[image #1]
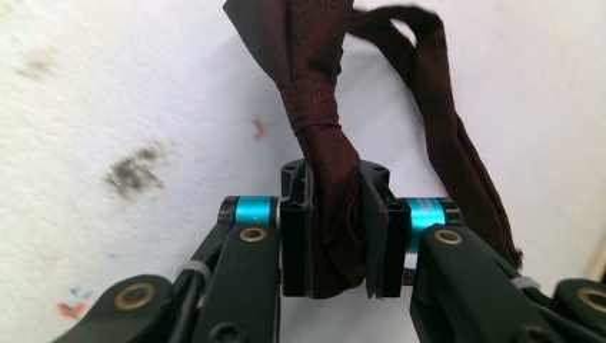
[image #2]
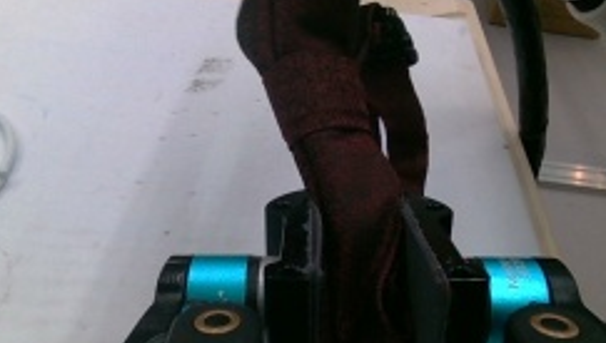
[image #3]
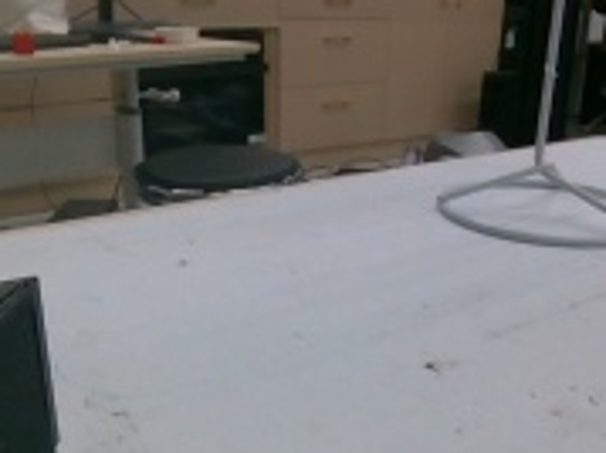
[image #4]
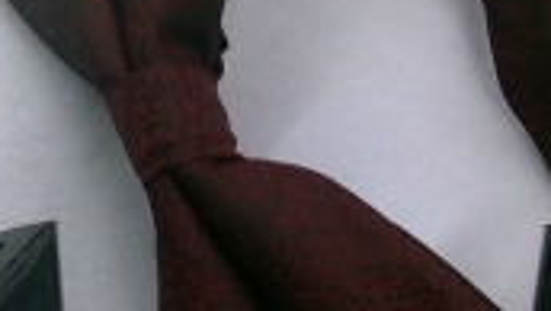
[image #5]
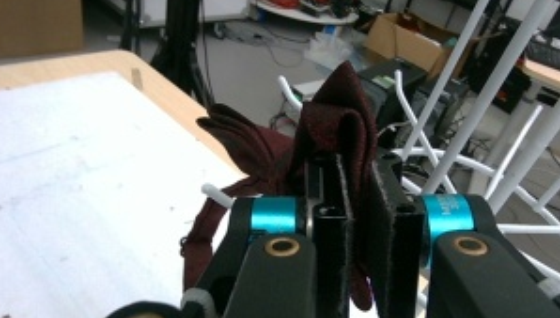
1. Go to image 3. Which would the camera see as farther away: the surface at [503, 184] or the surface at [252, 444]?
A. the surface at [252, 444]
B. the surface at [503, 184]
B
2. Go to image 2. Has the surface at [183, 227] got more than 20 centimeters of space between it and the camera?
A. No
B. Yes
B
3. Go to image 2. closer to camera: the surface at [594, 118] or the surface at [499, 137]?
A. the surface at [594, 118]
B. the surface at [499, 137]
B
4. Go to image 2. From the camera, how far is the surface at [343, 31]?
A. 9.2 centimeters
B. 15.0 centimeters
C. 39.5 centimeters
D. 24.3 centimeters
A
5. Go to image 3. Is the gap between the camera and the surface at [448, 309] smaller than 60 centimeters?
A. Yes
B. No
A
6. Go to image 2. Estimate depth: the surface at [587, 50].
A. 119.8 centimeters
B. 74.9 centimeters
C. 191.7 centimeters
C
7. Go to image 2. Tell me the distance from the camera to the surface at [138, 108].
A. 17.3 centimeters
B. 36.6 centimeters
B
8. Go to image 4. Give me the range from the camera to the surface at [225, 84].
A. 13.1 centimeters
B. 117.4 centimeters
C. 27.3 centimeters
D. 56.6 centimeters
A
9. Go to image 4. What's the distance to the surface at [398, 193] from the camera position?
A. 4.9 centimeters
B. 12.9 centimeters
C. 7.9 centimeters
B
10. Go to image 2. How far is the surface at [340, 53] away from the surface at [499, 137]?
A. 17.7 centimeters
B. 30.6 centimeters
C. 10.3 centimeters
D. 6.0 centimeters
B
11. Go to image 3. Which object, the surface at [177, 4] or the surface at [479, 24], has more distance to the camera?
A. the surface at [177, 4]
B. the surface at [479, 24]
B
